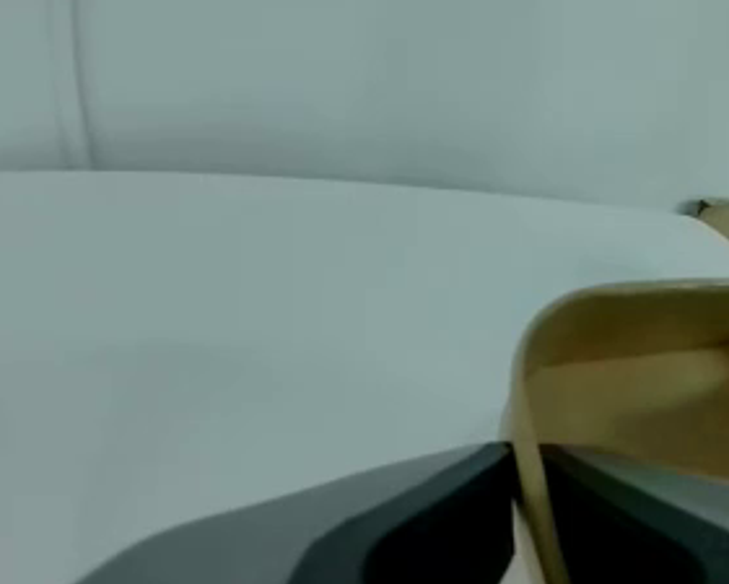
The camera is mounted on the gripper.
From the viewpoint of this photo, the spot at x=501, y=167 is 21 inches away.
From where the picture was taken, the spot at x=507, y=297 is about 12 inches away.
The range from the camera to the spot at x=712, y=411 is 5 inches.
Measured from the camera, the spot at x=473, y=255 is 14 inches away.
